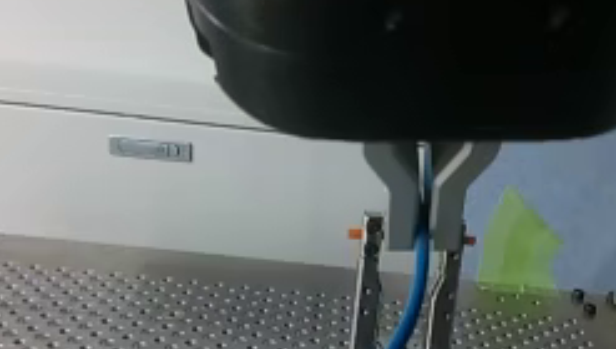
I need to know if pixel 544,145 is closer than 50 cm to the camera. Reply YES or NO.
NO
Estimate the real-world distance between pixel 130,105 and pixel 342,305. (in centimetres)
63.4 cm
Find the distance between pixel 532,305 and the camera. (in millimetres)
607 mm
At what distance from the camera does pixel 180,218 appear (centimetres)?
113.1 cm
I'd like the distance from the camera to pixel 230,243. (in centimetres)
113.4 cm
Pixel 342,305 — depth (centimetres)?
57.5 cm
